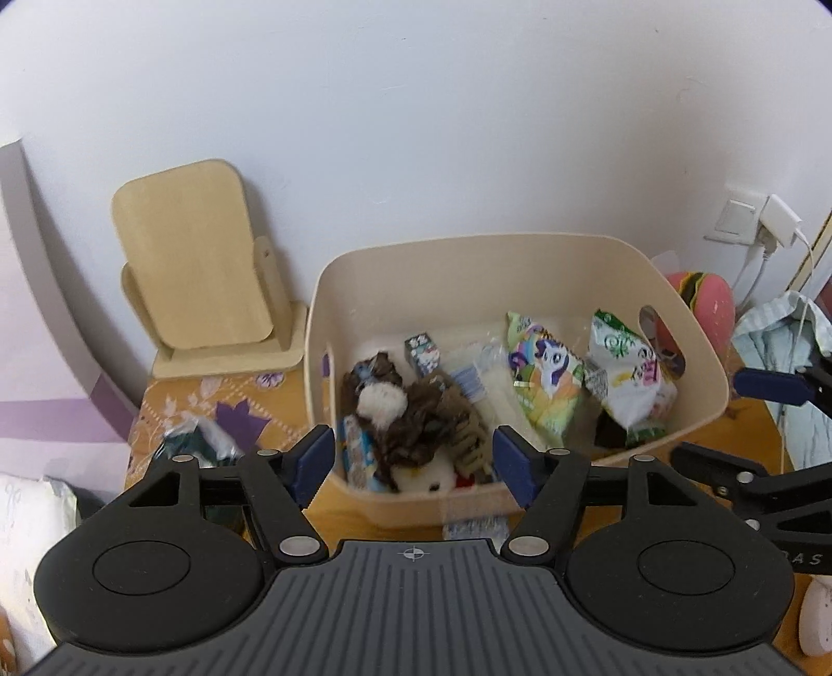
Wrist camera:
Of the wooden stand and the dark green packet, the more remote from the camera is the wooden stand.
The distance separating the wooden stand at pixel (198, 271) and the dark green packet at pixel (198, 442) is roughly 159 millimetres.
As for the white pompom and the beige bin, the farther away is the beige bin.
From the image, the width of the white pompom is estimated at 34 millimetres.
